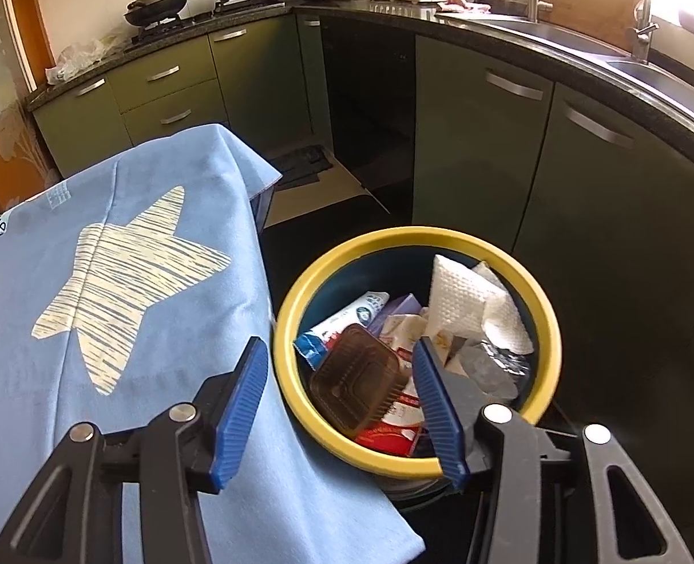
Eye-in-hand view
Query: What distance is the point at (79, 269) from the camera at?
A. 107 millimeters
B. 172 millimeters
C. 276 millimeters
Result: C
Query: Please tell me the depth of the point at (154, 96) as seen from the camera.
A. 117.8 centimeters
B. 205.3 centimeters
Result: A
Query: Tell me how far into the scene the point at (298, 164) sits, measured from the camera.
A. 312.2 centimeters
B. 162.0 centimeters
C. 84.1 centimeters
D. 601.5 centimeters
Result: B
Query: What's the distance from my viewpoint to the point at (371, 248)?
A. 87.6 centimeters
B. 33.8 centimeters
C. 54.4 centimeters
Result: B
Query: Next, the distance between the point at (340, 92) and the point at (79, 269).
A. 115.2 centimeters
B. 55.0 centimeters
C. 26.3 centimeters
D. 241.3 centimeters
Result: A
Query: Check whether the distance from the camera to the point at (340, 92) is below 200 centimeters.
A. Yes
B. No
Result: A
